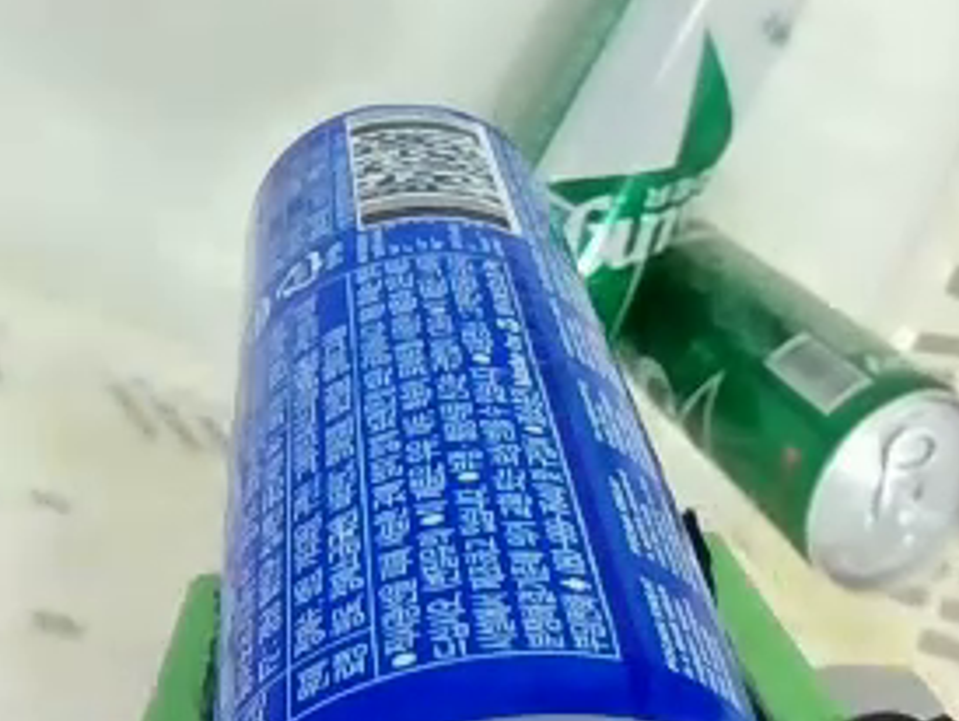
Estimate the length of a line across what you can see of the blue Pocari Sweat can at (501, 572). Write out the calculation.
Actual size ≈ 4.7 cm
Edges: (222, 572), (705, 572)
Size in the image = 705 − 222 = 483 px
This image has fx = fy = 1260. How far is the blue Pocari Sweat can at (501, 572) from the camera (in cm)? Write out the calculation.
Depth = focal length × actual size / size in the image = 1260 × 4.7 / 483 = 12.3 cm
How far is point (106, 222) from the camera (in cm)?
33.6
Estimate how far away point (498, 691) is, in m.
0.093
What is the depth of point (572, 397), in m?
0.132
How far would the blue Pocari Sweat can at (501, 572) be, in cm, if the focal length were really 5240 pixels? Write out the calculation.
Depth = focal length × actual size / size in the image = 5240 × 4.7 / 483 = 51.0 cm
